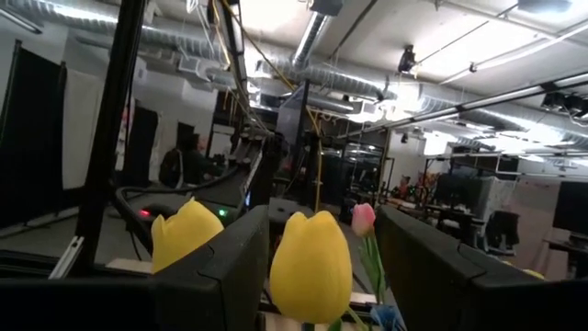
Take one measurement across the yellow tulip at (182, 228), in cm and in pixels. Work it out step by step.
Actual size ~ 2.5 cm
Opposite edges: (154, 246), (210, 212)
Size in pixels = sqrt((210 - 154)**2 + (246 - 212)**2) = 66 px
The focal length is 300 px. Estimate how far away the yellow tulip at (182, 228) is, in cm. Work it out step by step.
Depth = focal length * actual size / size in pixels = 300 * 2.5 / 66 = 11.4 cm
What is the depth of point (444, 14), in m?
3.053
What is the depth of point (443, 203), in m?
4.300
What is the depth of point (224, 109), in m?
5.416
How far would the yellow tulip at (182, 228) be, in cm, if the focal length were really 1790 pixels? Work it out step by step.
Depth = focal length * actual size / size in pixels = 1790 * 2.5 / 66 = 67.8 cm
